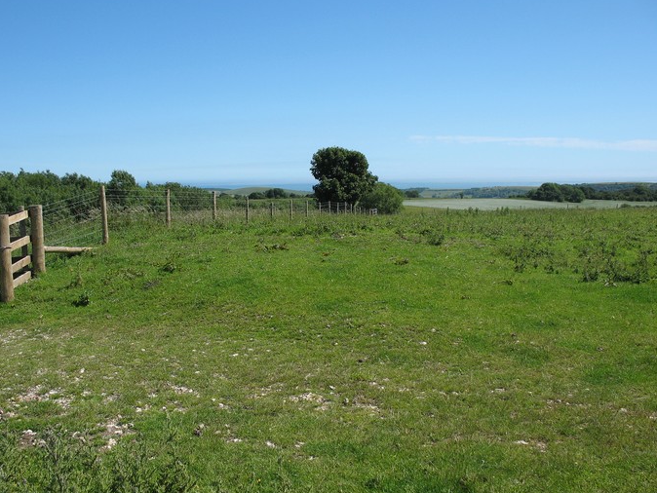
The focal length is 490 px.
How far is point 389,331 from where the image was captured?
1033 centimetres

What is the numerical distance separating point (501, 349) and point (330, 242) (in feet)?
34.2

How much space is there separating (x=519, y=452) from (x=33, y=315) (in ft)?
36.5

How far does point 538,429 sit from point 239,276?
935 cm

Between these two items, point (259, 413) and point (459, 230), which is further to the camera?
point (459, 230)

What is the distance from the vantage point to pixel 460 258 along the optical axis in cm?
1674

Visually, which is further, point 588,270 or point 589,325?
point 588,270

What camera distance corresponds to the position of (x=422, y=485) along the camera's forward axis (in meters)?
4.89

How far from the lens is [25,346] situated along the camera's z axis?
954 cm

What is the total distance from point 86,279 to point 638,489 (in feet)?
44.4

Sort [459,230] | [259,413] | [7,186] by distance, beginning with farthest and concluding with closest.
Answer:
[7,186] > [459,230] > [259,413]

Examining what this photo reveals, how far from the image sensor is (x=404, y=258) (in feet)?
53.3

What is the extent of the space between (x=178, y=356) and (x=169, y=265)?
20.4ft

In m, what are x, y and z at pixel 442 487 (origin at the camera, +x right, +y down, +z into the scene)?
(1.11, 2.36, 4.84)

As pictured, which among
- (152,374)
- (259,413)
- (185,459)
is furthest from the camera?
(152,374)

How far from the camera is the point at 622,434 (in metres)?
6.14

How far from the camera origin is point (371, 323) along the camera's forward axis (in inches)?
424

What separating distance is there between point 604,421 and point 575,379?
1635 mm

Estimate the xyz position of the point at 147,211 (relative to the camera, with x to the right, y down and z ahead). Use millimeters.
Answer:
(-9037, -1726, 24253)

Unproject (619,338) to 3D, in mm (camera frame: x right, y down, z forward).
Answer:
(5811, 1843, 9994)

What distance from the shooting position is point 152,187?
29114 millimetres

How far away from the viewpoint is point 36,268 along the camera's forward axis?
47.1 feet

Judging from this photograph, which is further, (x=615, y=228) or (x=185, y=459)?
(x=615, y=228)
